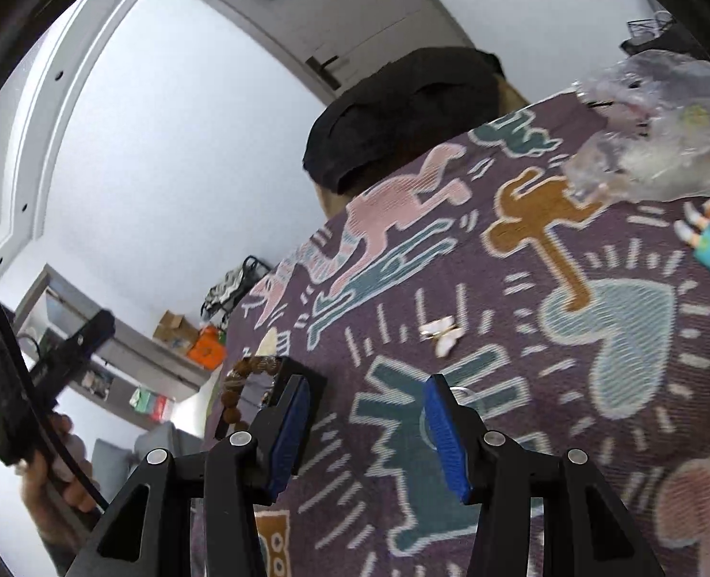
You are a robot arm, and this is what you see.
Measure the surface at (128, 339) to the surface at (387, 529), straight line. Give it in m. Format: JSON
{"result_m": 2.90}
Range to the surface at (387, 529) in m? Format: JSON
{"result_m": 0.16}
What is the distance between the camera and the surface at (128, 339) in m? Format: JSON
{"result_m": 2.11}
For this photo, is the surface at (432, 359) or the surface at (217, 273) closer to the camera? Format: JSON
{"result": "surface at (432, 359)"}
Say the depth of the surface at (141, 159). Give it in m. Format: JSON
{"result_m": 1.37}
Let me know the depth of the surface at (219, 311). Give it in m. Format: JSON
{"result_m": 2.05}
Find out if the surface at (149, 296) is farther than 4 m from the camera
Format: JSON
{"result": false}
